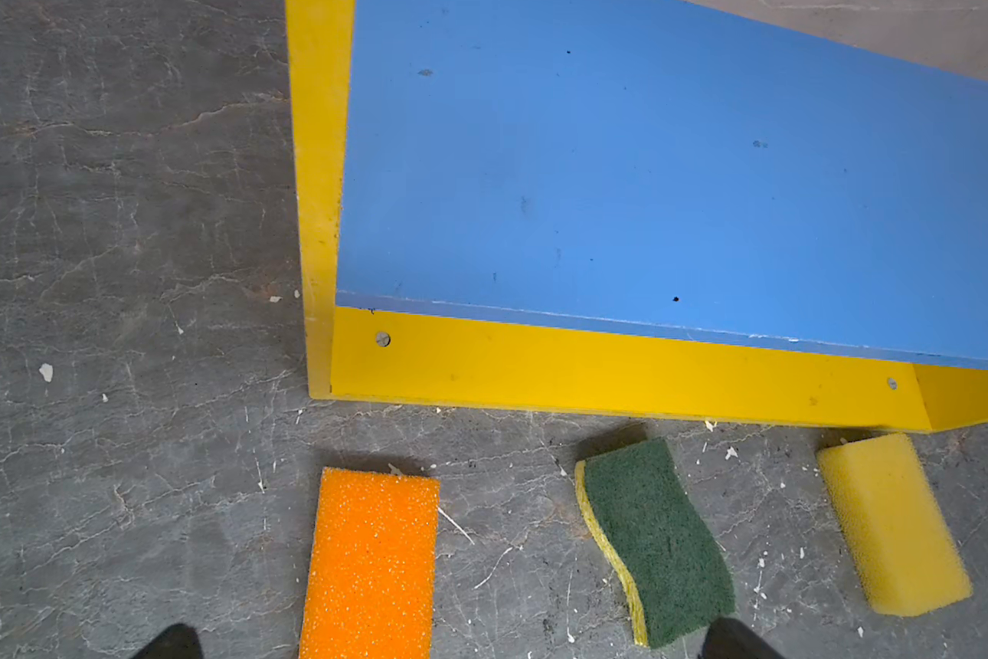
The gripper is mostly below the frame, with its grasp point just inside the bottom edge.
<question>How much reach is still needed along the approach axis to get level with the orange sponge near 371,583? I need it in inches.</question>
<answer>5.4 in</answer>
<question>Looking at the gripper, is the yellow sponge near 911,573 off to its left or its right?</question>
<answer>right</answer>
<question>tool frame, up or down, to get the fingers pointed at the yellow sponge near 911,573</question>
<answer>down</answer>
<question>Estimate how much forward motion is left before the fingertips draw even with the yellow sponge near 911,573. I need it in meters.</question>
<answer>0.195 m</answer>
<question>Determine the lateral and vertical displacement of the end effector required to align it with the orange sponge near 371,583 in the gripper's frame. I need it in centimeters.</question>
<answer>4.5 cm to the left and 13.6 cm down</answer>
